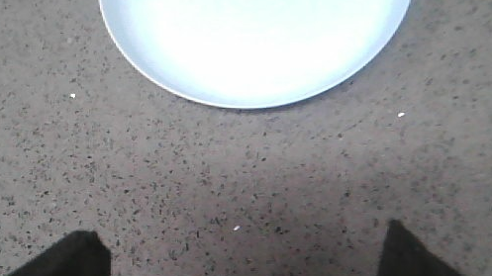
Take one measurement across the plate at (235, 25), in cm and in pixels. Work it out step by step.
Actual span ≈ 16.5 cm
Edge pixels: (106, 25), (398, 25)
Span in the image = 398 - 106 = 292 px
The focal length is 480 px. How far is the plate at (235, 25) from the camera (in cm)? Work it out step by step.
Distance from the camera = focal length * actual span / span in the image = 480 * 16.5 / 292 = 27.1 cm
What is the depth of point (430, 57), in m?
0.27
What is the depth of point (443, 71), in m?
0.27
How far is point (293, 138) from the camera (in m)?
0.27
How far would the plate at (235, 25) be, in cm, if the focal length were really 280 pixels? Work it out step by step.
Distance from the camera = focal length * actual span / span in the image = 280 * 16.5 / 292 = 15.8 cm
